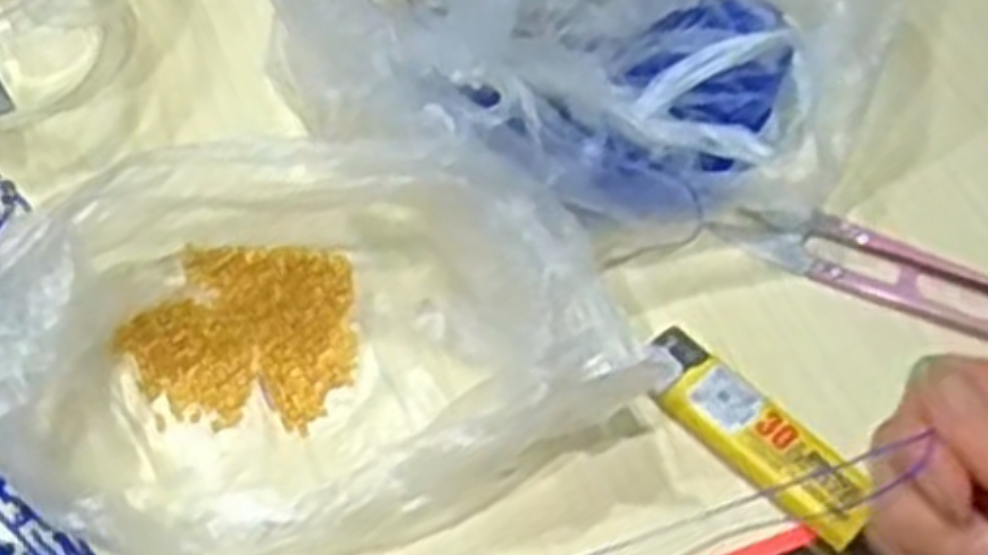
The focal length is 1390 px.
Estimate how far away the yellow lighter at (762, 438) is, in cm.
42.5
